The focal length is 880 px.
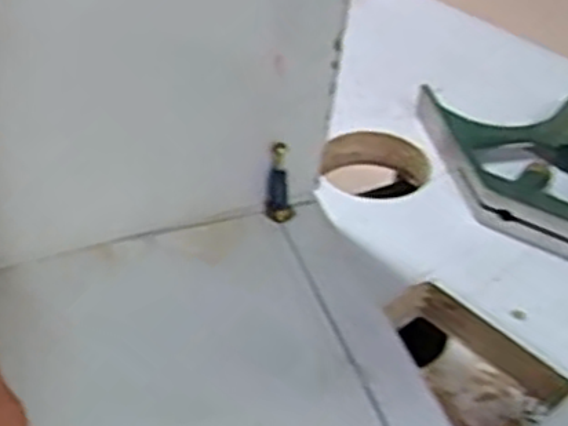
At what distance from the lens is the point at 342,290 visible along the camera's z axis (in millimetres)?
310

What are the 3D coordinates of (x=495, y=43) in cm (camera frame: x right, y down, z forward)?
(10.9, -8.8, 47.0)

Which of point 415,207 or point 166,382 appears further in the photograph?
point 415,207

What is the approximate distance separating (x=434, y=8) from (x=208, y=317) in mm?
279

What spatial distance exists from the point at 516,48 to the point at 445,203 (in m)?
0.129

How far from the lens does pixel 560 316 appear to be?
1.082 feet

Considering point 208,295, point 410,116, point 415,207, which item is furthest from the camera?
point 410,116

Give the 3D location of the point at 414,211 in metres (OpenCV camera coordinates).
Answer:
(0.053, -0.001, 0.371)

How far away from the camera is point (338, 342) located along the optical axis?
29.0cm

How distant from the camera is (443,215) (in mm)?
369

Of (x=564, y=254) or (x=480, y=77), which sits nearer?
(x=564, y=254)

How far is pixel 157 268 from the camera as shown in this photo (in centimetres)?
31.3

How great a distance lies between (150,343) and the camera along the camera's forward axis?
28.5 centimetres

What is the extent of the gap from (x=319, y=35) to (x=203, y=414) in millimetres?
127

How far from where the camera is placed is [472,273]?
1.129 feet

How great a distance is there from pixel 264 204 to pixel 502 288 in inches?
3.73

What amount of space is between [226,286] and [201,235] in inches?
1.05

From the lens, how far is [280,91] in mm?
301

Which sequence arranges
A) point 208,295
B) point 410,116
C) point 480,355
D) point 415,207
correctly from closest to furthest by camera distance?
point 208,295 → point 480,355 → point 415,207 → point 410,116

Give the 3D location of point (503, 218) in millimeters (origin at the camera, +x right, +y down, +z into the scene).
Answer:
(87, 2, 360)

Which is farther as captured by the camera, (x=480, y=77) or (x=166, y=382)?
(x=480, y=77)

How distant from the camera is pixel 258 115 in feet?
1.013

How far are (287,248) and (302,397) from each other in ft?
0.221
